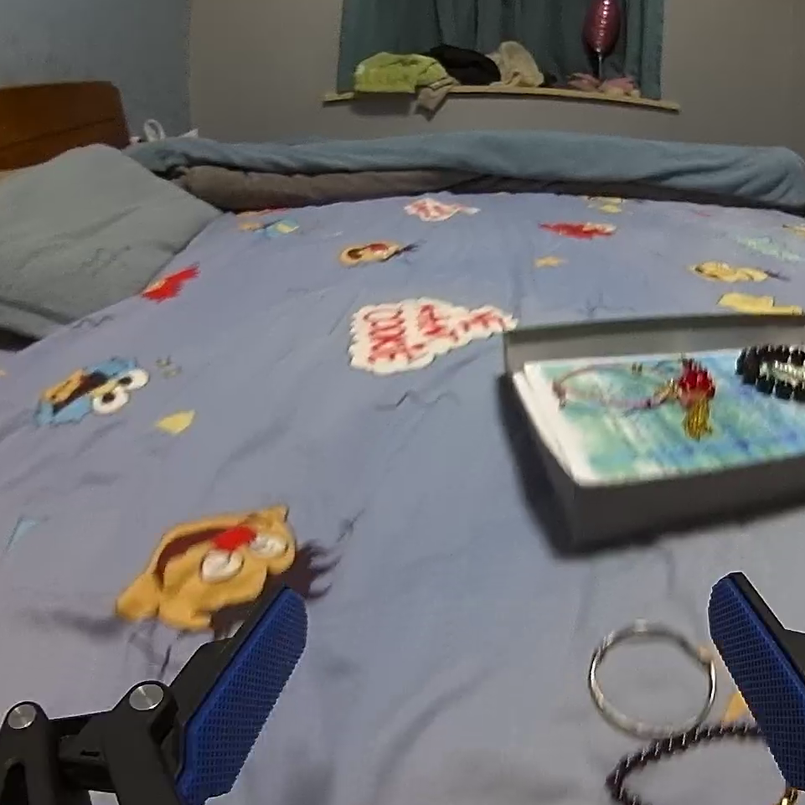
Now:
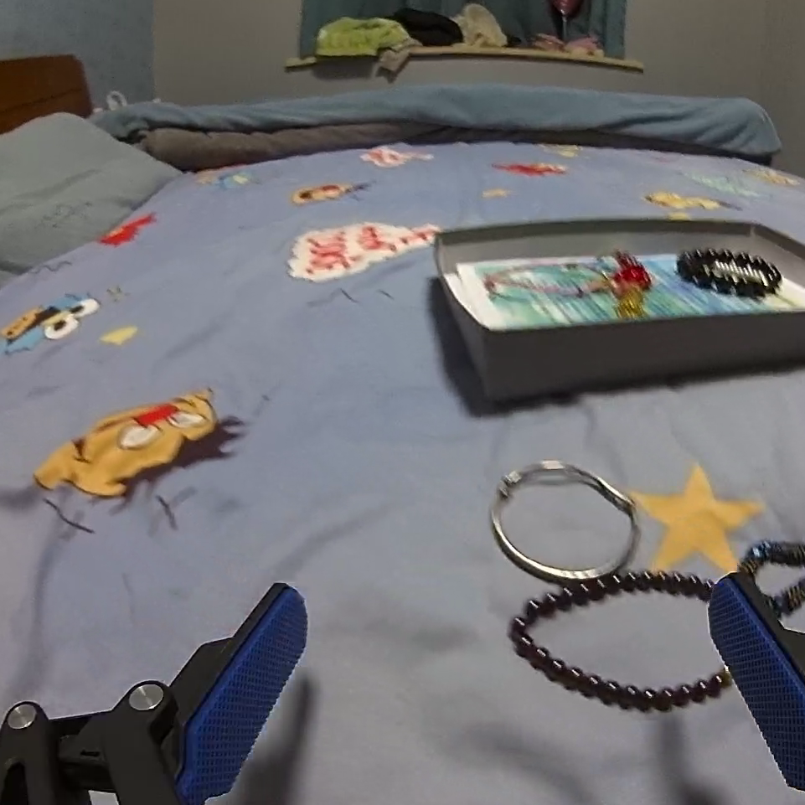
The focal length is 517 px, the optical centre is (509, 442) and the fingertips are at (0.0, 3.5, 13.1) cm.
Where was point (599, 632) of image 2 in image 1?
[681, 780]
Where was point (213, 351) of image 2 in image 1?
[282, 457]
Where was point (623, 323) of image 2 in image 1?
[701, 468]
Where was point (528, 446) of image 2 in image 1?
[615, 597]
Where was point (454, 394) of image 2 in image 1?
[538, 530]
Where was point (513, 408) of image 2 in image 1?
[598, 550]
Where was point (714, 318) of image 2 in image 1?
[782, 460]
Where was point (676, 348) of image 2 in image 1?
[746, 487]
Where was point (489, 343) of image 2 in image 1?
[578, 495]
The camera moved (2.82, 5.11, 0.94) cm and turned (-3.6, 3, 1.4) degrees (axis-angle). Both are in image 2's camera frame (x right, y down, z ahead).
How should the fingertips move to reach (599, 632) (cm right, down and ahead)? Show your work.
Match in image 1: (681, 780)
Lens distortion: too large to triangulate
Depth ≈ 14.7 cm
Right of the camera ≈ 2.7 cm
Down from the camera ≈ 5.7 cm
Offset = (right, down, depth) − fingertips = (2.7, 5.7, 14.7) − (0.0, 3.5, 13.1) = (2.7, 2.2, 1.6) cm
Would the fingertips close on that exact spot? no
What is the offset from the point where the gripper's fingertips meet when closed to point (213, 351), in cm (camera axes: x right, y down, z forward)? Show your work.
Match in image 1: (282, 457)
Lens distortion: too large to triangulate
Depth ≈ 27.7 cm
Right of the camera ≈ -18.2 cm
Down from the camera ≈ -5.6 cm
Offset = (right, down, depth) − fingertips = (-18.2, -5.6, 27.7) − (0.0, 3.5, 13.1) = (-18.2, -9.1, 14.6) cm
Would the fingertips close on that exact spot? no
